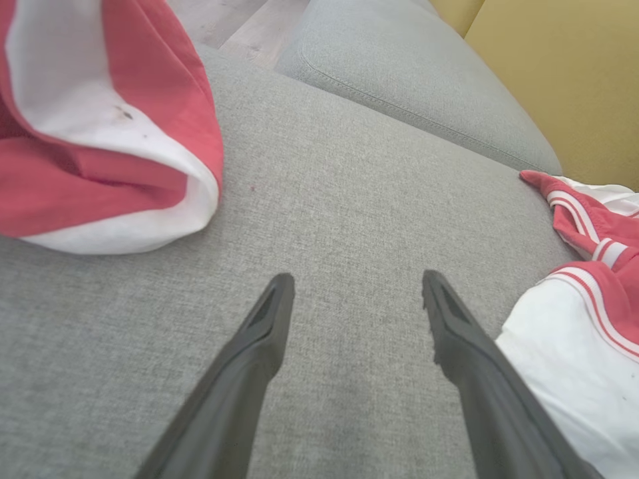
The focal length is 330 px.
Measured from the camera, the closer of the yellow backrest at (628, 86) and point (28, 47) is point (28, 47).
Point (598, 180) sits 552 millimetres from the camera.
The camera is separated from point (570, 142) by 627 millimetres.
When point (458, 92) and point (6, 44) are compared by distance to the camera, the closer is point (6, 44).
